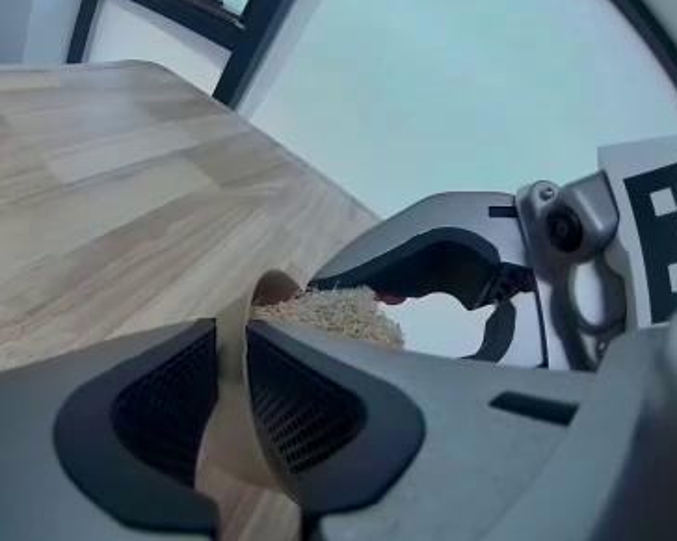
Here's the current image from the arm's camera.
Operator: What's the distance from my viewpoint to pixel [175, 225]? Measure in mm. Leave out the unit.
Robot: 259
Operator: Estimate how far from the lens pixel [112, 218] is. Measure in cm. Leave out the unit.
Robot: 20.6
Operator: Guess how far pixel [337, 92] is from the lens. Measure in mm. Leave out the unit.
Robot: 814
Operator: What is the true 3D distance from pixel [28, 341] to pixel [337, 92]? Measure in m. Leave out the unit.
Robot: 0.969
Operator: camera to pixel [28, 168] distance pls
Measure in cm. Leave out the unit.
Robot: 15.0
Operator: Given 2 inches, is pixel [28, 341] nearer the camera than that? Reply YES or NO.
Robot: NO
